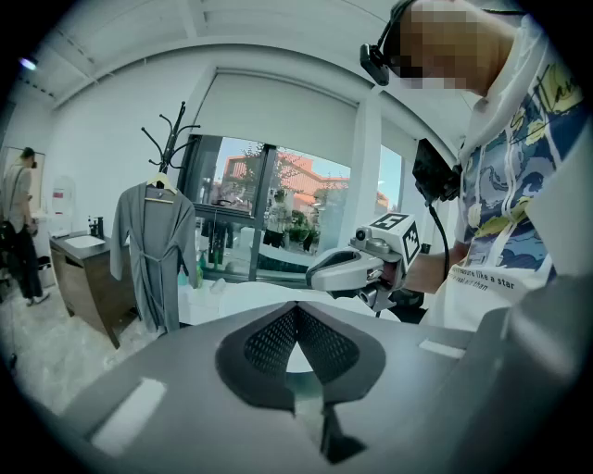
**Question:** The point at x=192, y=191 from the point at x=343, y=293, distance? Use m.
**Answer:** 1.402

**Question:** Judging by depth only, is the point at x=343, y=293 nearer to the viewer than the point at x=192, y=191? Reply YES or NO.
**Answer:** YES.

**Question:** Which is closer to where the photo was taken from, the point at x=285, y=268 or the point at x=309, y=350?
**Answer:** point at x=309, y=350

**Question:** Hey, which is nearer the camera, the point at x=265, y=263 or the point at x=369, y=180?
**Answer:** point at x=369, y=180

**Question:** Give the depth of the point at x=240, y=217 relative to the camera. Use m.
**Answer:** 1.143

**Question:** Taking depth into account, what's the distance between the point at x=309, y=350 and the point at x=285, y=268? Use m.
**Answer:** 1.383

